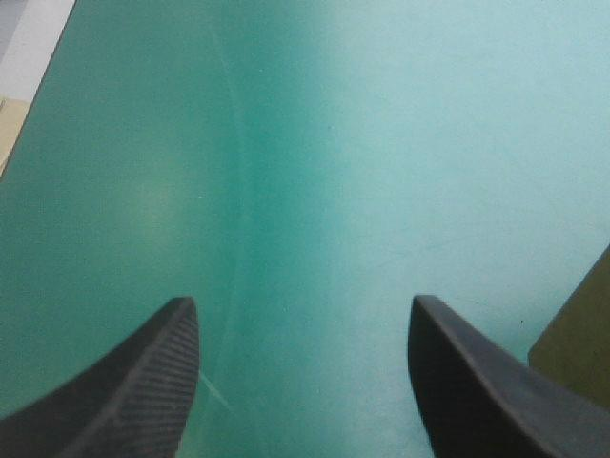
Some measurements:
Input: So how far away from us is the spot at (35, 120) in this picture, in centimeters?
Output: About 40.6 cm.
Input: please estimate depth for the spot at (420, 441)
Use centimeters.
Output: Approximately 28.1 cm.
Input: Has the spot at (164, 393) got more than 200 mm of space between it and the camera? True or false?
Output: false
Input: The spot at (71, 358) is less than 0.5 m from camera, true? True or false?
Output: true
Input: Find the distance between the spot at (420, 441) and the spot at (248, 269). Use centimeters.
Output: They're about 15.3 cm apart.
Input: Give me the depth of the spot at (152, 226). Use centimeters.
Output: Approximately 35.4 cm.
